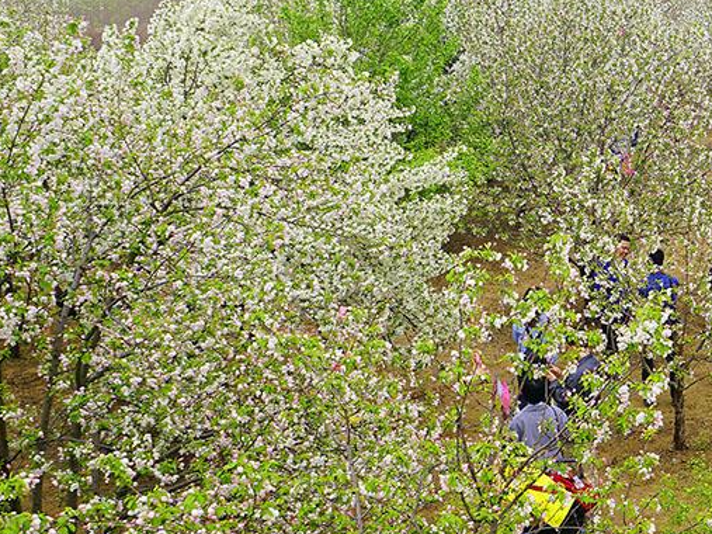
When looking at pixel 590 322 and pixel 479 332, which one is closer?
pixel 479 332

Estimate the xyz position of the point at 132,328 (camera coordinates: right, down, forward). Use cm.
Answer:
(-186, 55, 879)

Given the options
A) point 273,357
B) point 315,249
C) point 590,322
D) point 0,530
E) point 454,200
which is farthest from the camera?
point 454,200

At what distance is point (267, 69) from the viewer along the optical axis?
52.1 ft

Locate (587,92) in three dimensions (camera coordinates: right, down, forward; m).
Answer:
(4.97, -3.76, 20.42)

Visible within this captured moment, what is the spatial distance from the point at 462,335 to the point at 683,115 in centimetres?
1415

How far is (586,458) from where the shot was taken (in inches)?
226

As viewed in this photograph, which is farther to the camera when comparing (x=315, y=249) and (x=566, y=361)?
(x=315, y=249)

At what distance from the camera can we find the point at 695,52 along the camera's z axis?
23046mm

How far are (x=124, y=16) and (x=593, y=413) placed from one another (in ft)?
217

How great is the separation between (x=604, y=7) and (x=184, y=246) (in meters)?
15.8

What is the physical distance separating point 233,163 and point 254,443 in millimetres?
2787

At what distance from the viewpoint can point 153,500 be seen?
20.9 ft

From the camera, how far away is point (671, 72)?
19.9 m

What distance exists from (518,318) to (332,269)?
4024mm

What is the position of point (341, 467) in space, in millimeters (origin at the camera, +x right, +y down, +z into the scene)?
(-80, 1277, 6170)

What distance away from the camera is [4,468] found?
361 inches

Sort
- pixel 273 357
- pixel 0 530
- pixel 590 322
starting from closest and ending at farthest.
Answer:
1. pixel 0 530
2. pixel 273 357
3. pixel 590 322

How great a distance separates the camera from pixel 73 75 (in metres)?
11.4

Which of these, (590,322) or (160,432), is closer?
(160,432)

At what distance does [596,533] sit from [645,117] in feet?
51.6

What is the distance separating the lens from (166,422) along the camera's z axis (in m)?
8.61

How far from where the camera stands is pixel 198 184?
9673 mm
